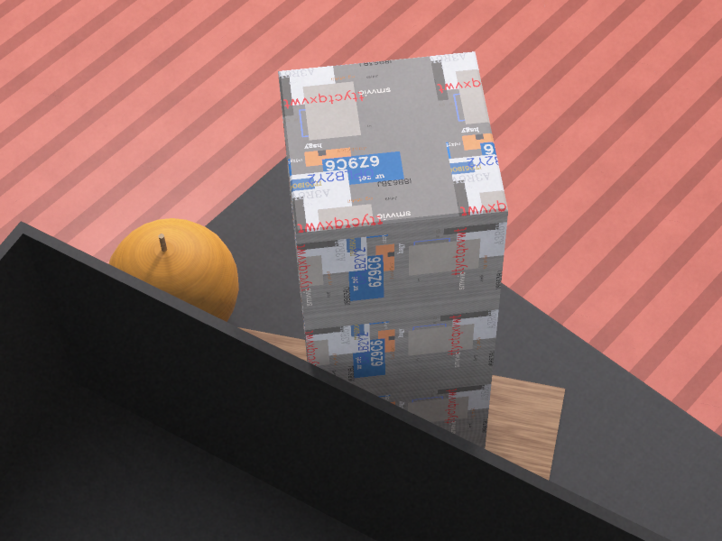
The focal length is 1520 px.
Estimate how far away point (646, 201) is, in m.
1.688
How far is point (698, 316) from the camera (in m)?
1.601
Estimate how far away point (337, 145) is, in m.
0.508
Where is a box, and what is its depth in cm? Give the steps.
Location: (399, 231)
Opposite edges: (298, 267), (504, 247)
Size in the image = sqrt((504 - 298)^2 + (267 - 247)^2) = 207 px
Actual size ≈ 6.9 cm
Distance from the camera = focal length * actual size / size in the image = 1520 * 6.9 / 207 = 50.7 cm
